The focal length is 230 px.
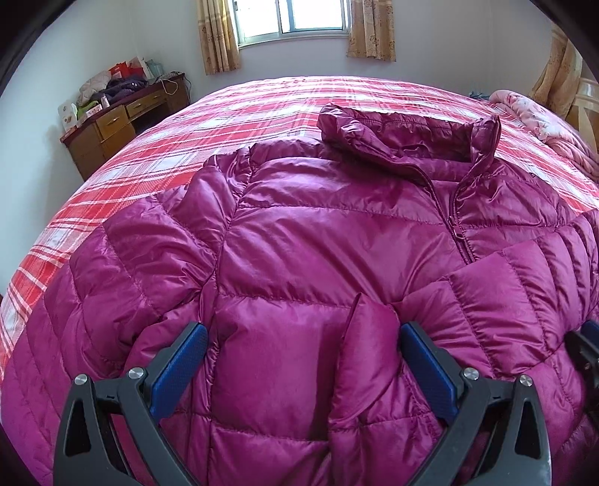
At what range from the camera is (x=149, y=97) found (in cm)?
122.3

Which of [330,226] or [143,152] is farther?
[143,152]

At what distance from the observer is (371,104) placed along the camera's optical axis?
0.401m

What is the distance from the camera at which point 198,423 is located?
73 mm

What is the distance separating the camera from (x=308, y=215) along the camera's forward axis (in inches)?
5.26

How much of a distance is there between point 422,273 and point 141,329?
0.155 m

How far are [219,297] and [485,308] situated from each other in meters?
0.132

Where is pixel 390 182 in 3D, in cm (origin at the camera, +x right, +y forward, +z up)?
(6.6, 15.6, 5.5)

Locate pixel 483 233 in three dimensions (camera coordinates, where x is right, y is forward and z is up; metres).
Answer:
(0.137, 0.133, 0.017)

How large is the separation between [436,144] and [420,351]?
23.6 cm

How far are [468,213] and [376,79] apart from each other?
1.041m

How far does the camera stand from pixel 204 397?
0.264 feet

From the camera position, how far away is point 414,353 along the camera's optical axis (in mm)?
86

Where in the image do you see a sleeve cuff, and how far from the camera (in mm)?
[369,337], 93 mm

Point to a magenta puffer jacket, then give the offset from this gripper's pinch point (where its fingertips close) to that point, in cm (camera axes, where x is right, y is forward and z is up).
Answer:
(330, 239), offset (1.6, -0.6, 4.4)

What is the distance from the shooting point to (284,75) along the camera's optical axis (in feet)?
4.938

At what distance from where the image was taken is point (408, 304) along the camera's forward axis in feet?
0.351

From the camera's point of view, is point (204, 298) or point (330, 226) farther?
point (330, 226)

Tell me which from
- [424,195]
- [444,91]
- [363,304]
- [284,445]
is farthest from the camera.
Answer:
[444,91]

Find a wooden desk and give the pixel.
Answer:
(120, 123)
